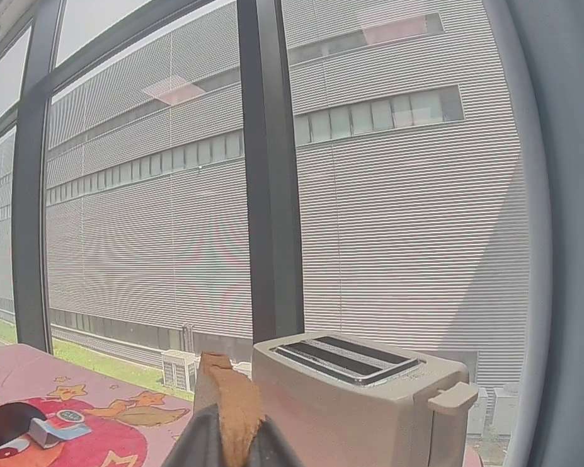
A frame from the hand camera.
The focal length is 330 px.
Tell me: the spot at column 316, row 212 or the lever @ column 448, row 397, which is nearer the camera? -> the lever @ column 448, row 397
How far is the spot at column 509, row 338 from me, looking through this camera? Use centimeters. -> approximately 62 centimetres
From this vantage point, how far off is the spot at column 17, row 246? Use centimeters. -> approximately 127 centimetres
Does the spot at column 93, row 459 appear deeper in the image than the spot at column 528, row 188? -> no
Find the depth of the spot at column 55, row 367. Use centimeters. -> approximately 61 centimetres
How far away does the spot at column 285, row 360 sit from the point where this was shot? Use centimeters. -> approximately 30 centimetres
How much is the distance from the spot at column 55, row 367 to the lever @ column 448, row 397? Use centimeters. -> approximately 80 centimetres
